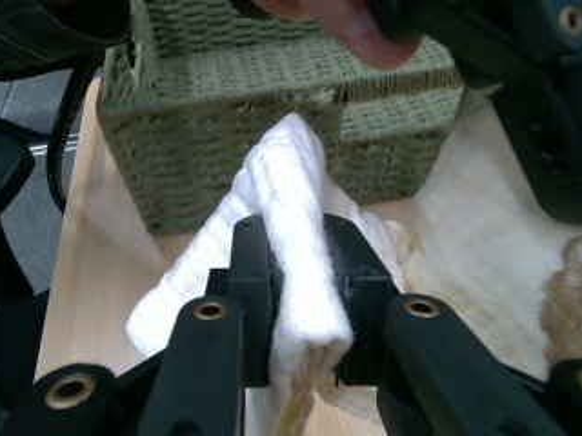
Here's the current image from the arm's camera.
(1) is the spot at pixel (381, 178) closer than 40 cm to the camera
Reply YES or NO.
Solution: YES.
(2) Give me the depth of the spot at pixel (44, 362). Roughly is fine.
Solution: Roughly 25 cm.
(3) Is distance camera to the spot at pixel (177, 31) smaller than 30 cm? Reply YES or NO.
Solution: NO.
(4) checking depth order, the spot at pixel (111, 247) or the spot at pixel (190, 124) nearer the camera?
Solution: The spot at pixel (190, 124).
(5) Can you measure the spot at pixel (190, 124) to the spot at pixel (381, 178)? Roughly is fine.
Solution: Roughly 15 cm.
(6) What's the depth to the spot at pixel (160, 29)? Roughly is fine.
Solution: Roughly 43 cm.
